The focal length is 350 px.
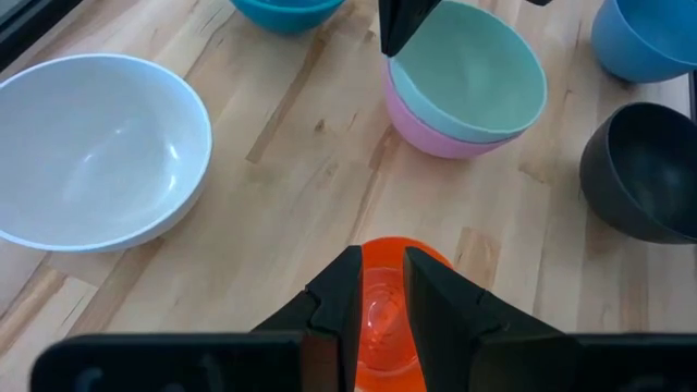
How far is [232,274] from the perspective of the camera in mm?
291

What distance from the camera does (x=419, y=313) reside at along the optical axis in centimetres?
8.7

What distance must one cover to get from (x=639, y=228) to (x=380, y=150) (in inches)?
9.96

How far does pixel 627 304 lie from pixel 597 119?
0.756 ft

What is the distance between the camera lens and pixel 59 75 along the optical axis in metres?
0.254

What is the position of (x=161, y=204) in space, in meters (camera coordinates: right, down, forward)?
(-0.158, 0.004, 0.292)

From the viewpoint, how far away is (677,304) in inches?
14.43

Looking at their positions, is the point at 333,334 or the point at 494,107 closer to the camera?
the point at 333,334

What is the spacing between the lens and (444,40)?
0.356m

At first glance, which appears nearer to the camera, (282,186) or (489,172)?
(282,186)

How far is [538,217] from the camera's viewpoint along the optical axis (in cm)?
37.1

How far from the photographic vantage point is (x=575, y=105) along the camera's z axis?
447 millimetres

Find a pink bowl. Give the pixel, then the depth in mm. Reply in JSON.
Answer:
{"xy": [429, 130], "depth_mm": 312}

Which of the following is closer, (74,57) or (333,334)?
(333,334)

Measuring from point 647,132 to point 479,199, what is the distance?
0.205m

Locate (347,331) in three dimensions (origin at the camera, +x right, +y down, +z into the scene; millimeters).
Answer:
(-1, 25, 66)

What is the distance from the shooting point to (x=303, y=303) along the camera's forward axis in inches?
2.72

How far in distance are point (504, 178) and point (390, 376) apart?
0.236 m
